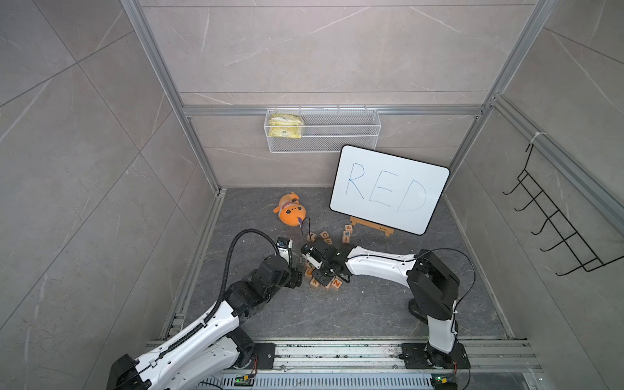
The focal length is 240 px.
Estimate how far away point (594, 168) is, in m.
0.606
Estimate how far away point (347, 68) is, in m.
0.833
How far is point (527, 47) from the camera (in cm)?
76.4
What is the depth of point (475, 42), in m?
0.778
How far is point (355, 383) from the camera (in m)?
0.712
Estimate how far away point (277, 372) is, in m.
0.727
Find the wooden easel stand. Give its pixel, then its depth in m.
(388, 231), 1.014 m
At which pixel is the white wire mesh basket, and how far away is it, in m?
(299, 129), 0.894 m
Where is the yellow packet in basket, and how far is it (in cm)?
(288, 126), 89.4 cm
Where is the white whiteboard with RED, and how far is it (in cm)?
(370, 186), 97.3 cm
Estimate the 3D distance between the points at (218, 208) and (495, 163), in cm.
122.0
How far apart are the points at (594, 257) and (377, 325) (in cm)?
59.5
